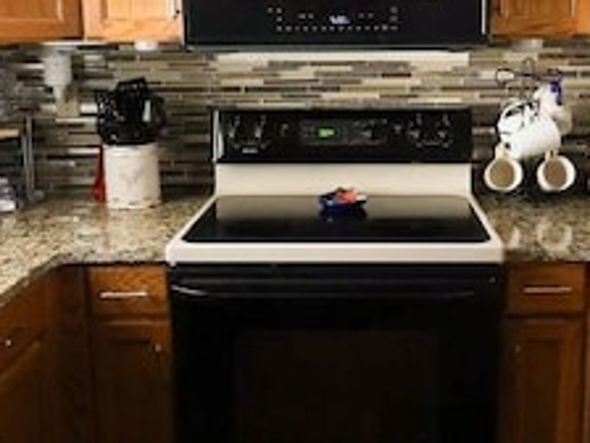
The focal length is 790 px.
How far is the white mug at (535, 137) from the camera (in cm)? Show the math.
Endpoints: (505, 150), (558, 124)
True size ~ 15.4 cm
Size in pixels = sqrt((558 - 505)**2 + (150 - 124)**2) = 59 px
Depth = focal length * true size / size in pixels = 790 * 15.4 / 59 = 206.2 cm
